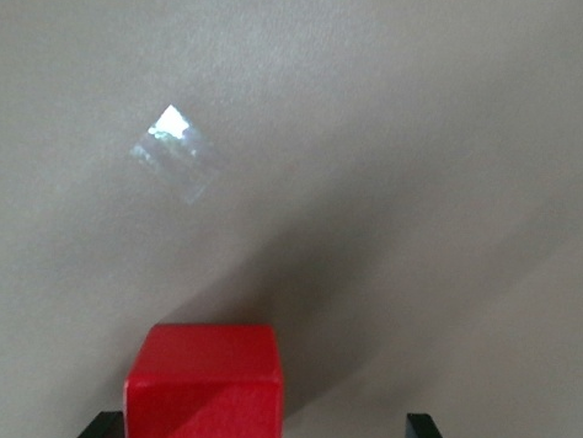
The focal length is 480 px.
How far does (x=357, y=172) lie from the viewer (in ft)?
0.63

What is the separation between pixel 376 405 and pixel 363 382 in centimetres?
1.3

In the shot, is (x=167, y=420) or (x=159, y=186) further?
(x=159, y=186)

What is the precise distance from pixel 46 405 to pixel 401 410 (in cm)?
15.0

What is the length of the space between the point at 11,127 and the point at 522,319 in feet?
0.73

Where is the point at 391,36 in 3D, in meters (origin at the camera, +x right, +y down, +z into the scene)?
(0.039, -0.071, 0.189)

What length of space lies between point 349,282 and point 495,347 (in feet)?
0.24

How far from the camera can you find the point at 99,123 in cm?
18.0

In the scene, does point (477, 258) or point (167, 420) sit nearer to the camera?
point (167, 420)

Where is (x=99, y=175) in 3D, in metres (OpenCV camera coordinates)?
(-0.073, -0.016, 0.182)

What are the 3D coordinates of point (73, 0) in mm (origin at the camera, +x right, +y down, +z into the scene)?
(-78, -78, 174)

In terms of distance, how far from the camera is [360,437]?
0.680 feet

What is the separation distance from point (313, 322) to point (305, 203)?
0.165ft

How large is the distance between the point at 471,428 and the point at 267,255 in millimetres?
125

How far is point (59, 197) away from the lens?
0.595 ft

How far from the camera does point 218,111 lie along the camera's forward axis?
18.4 cm

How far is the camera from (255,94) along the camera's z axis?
185mm

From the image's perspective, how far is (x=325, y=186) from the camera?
0.19 metres

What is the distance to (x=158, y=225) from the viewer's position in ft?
0.61

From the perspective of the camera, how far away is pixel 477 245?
0.665 feet
